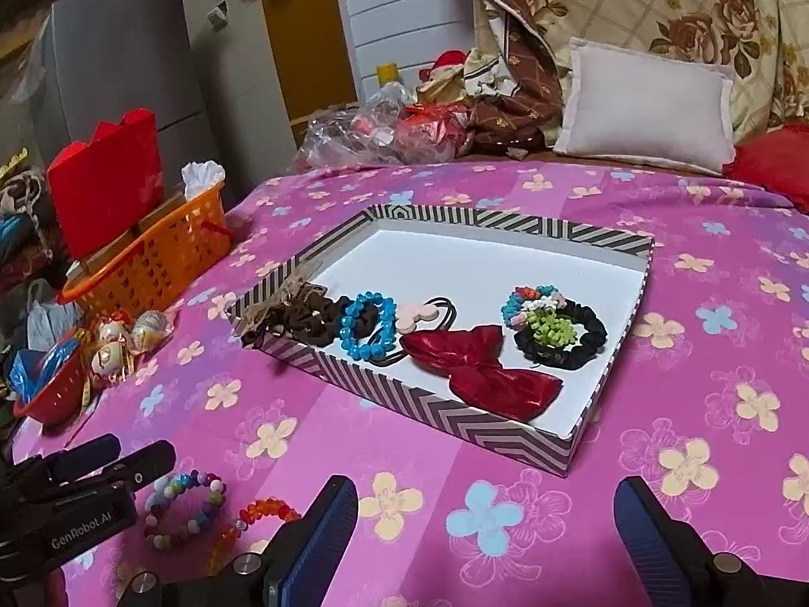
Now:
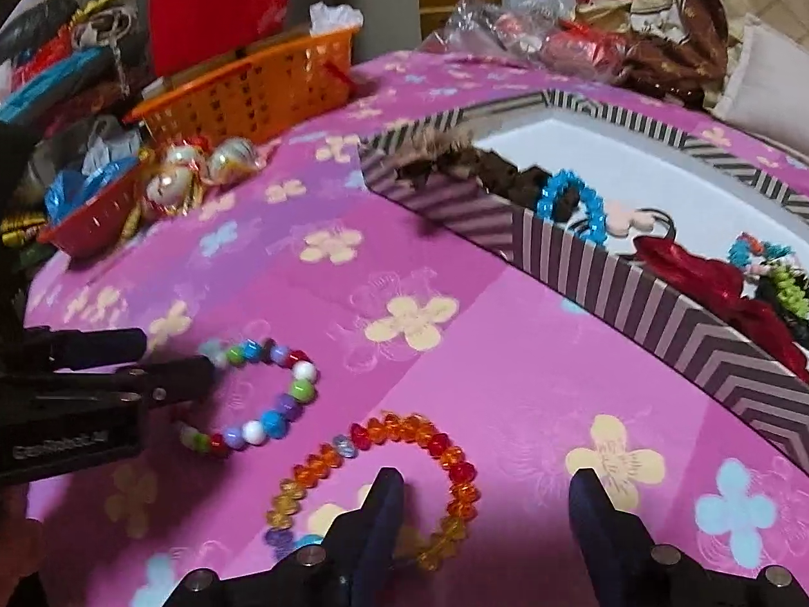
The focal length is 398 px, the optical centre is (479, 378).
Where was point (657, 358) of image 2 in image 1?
[420, 422]
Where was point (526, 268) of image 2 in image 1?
[336, 383]
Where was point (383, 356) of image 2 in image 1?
[257, 467]
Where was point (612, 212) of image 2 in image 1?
[403, 313]
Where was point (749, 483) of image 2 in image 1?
[495, 496]
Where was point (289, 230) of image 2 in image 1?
[196, 387]
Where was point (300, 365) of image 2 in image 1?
[213, 483]
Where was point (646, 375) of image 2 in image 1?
[412, 438]
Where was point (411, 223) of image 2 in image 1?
[270, 365]
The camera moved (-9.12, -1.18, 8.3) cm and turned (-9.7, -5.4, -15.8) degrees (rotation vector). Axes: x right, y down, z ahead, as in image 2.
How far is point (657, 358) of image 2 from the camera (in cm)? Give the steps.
In image 1: (420, 422)
Lens distortion: too large to triangulate
Estimated depth ≈ 16.3 cm
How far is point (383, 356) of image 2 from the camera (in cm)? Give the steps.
In image 1: (257, 467)
Lens distortion: too large to triangulate
Estimated depth ≈ 16.7 cm
